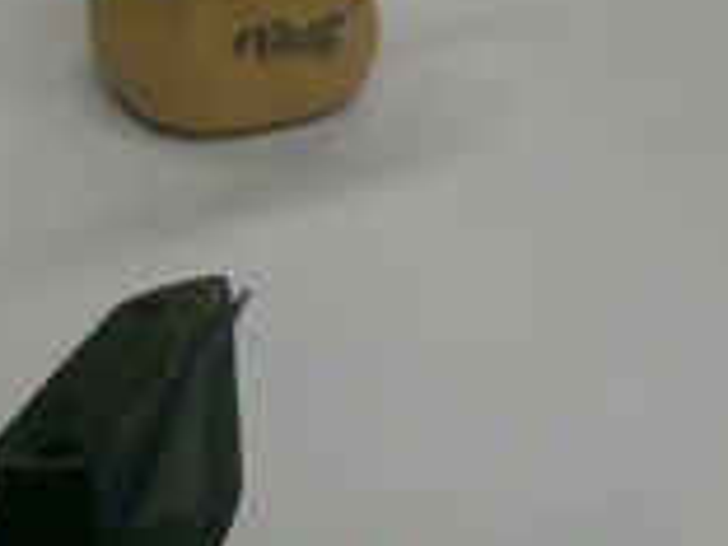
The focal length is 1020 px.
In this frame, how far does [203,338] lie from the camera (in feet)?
0.300

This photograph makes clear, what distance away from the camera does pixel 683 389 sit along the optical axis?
253 mm

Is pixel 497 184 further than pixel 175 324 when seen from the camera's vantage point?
Yes

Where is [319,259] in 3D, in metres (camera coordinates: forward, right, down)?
(0.268, -0.011, -0.003)

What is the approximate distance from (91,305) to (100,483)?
180 mm

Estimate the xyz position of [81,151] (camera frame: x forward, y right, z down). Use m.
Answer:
(0.287, -0.077, -0.033)

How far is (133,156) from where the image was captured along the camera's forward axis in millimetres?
289

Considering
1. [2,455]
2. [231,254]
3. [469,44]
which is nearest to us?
[2,455]

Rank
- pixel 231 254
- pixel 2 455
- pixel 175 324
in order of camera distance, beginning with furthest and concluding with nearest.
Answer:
pixel 231 254, pixel 175 324, pixel 2 455

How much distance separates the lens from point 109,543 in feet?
0.232

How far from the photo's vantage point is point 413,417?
0.763ft

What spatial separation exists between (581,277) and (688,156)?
84 mm

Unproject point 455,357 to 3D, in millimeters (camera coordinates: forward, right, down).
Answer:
(249, 23, 21)

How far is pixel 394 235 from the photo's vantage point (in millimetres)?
281

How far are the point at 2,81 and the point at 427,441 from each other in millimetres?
171

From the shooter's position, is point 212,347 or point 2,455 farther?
point 212,347

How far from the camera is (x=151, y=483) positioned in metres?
0.078

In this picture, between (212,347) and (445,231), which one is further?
(445,231)

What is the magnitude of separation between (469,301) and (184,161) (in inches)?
3.57

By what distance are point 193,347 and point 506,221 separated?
213 mm

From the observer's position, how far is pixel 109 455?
0.071 m

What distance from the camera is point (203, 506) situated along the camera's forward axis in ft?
0.291

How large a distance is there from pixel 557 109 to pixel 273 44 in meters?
0.110
